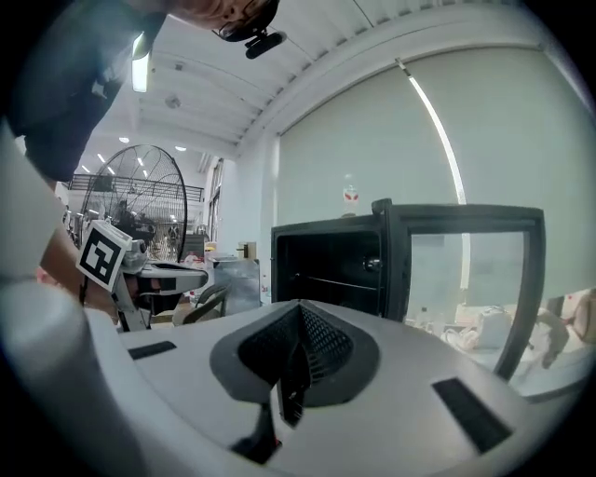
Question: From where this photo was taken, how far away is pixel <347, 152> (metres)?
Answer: 1.087

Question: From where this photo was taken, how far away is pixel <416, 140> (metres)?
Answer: 0.691

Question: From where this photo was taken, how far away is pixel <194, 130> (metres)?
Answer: 1.872

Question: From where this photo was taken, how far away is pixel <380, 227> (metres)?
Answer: 0.246

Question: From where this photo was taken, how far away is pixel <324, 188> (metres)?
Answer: 1.262

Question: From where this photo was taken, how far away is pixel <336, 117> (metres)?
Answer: 1.162

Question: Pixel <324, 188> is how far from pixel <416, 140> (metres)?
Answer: 0.841

